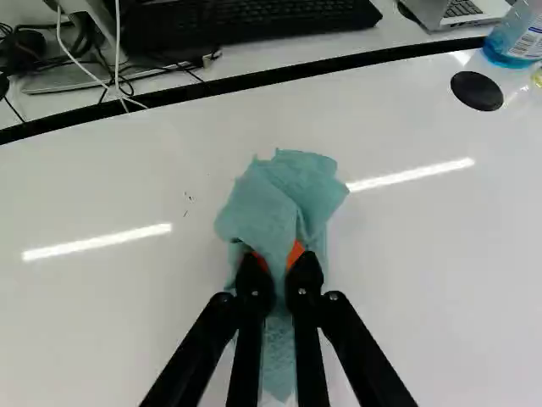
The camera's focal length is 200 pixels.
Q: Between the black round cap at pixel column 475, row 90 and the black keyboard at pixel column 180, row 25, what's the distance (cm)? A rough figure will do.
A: 50 centimetres
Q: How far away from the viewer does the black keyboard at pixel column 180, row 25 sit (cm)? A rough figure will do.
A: 32 centimetres
